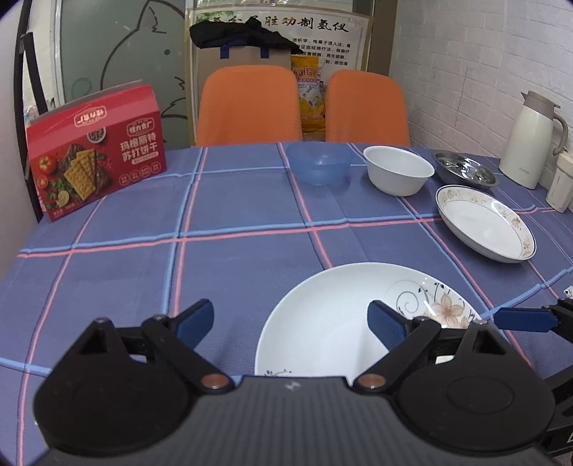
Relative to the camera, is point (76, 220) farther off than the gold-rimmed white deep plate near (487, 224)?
no
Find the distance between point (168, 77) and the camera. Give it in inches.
42.6 in
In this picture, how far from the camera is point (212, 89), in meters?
0.775 m
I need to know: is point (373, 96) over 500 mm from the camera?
yes
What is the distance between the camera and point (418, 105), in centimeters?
104.6 cm
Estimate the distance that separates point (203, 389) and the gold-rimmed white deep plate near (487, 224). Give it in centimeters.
42.5 cm
